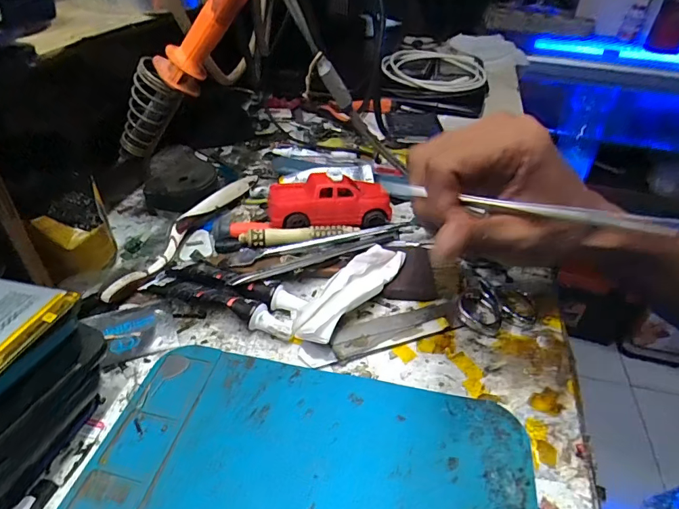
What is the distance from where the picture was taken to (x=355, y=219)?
0.342 m

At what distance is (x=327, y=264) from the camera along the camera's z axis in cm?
30.5

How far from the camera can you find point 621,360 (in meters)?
1.375

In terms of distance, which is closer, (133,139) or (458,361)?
(458,361)

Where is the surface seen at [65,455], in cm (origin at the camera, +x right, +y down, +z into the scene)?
(-13.1, 9.6, 20.7)

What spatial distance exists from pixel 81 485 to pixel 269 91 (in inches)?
19.65

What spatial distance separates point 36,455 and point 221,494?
8.4 centimetres

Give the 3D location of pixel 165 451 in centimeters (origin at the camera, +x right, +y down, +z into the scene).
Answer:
(-8.3, 9.3, 20.8)

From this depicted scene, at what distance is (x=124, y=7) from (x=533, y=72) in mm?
781

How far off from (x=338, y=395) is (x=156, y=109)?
0.752 ft

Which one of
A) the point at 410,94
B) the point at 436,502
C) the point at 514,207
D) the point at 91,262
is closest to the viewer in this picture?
the point at 436,502

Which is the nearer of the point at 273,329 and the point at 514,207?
the point at 514,207

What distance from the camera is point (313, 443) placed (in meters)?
0.215

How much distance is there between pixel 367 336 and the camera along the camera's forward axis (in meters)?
0.264

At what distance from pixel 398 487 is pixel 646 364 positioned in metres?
1.448

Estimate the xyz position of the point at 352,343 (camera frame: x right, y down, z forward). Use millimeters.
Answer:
(7, 52, 259)

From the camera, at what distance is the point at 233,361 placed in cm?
25.1

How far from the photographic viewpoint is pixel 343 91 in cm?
27.1

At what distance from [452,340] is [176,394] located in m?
0.160

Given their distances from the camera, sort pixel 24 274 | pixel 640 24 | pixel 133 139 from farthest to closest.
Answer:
1. pixel 640 24
2. pixel 133 139
3. pixel 24 274

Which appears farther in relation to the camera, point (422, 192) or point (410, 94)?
point (410, 94)

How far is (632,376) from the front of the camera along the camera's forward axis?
131.4 cm

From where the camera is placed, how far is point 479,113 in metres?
0.548
